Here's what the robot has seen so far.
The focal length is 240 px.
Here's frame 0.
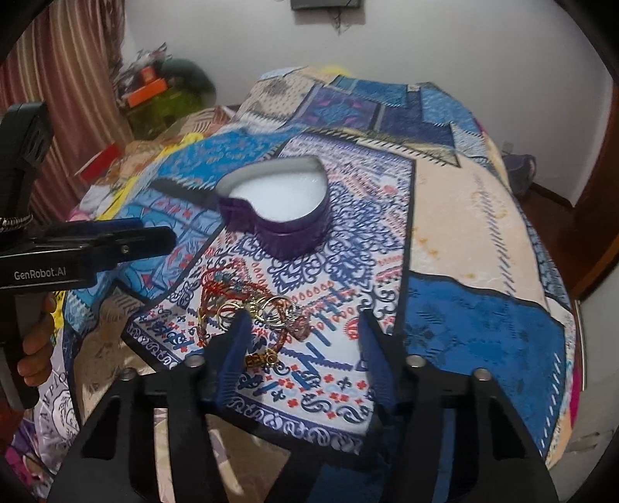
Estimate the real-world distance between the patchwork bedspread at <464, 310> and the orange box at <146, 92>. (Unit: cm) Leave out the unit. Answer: 179.7
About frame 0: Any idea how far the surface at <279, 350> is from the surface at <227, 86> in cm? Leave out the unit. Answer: 187.9
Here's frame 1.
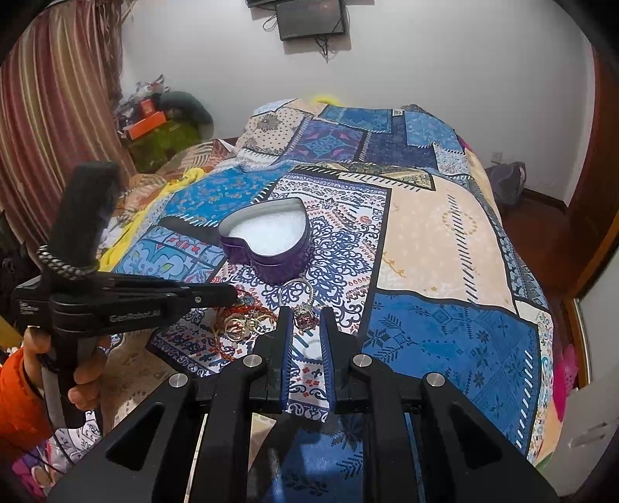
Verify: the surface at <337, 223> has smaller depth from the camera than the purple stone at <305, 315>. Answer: No
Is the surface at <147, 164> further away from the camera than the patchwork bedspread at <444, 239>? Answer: Yes
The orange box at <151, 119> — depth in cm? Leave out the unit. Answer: 118.5
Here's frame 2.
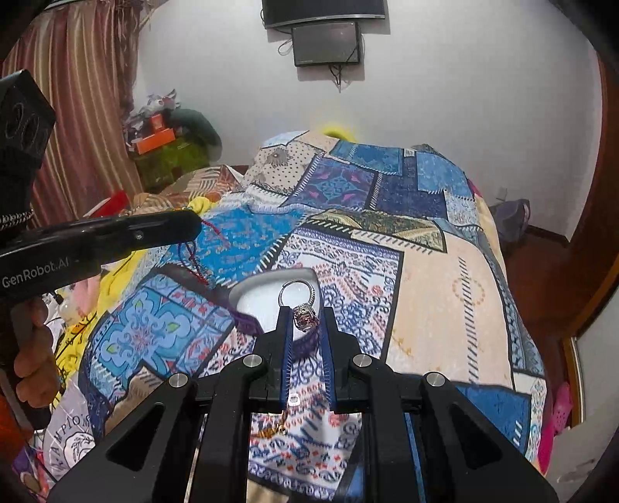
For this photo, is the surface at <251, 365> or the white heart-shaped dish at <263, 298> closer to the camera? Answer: surface at <251, 365>
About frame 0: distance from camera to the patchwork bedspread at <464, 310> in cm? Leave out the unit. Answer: 13.3
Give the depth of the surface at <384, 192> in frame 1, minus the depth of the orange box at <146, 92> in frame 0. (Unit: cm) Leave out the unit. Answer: -69.6
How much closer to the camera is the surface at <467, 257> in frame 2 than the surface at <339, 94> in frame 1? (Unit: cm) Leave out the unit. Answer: 92.2
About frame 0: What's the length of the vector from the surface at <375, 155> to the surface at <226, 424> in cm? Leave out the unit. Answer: 31.5
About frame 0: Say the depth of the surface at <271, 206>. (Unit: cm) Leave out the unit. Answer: 18.3
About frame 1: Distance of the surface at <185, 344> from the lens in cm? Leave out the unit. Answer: 17.9
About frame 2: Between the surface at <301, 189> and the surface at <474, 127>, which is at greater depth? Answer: surface at <474, 127>
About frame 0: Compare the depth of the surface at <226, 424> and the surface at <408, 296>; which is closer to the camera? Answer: surface at <226, 424>
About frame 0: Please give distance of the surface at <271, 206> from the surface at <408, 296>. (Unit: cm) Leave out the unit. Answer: 12.1
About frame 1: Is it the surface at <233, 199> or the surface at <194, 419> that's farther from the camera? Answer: surface at <233, 199>
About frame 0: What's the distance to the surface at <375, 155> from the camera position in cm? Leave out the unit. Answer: 28.3
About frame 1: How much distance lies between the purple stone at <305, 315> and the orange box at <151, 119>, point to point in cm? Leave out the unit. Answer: 171.8
